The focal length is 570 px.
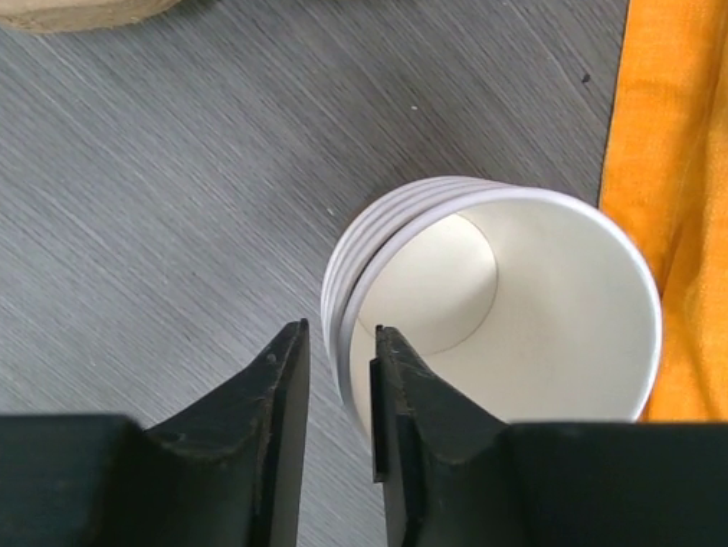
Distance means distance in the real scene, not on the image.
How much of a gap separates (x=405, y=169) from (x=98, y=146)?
0.475 ft

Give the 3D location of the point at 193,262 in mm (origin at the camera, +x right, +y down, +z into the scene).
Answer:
(-84, -5, 274)

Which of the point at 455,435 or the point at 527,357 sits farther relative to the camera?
the point at 527,357

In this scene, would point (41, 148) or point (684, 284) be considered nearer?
point (41, 148)

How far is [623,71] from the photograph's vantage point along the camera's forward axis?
28.1 cm

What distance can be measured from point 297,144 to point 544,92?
12.5 centimetres

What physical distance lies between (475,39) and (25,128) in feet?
0.701

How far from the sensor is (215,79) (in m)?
0.257

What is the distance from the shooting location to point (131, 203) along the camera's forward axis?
26.4 cm

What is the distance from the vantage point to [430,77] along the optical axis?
0.271 m

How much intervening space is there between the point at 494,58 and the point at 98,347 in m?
0.241

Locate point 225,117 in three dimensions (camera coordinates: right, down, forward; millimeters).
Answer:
(-65, -73, 261)

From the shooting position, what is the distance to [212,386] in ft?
0.950

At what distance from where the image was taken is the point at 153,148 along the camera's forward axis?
0.853 ft

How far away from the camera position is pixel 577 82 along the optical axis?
0.281 m

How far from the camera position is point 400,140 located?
0.275m

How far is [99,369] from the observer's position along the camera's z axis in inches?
10.99

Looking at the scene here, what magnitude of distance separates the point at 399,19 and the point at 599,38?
0.331ft

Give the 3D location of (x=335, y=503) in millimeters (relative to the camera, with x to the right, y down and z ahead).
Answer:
(-16, 128, 314)

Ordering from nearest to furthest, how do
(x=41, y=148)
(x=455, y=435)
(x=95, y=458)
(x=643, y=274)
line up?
(x=95, y=458) → (x=455, y=435) → (x=643, y=274) → (x=41, y=148)

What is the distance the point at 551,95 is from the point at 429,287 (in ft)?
0.393

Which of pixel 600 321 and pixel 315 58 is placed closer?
pixel 600 321

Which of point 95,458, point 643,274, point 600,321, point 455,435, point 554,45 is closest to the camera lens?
point 95,458
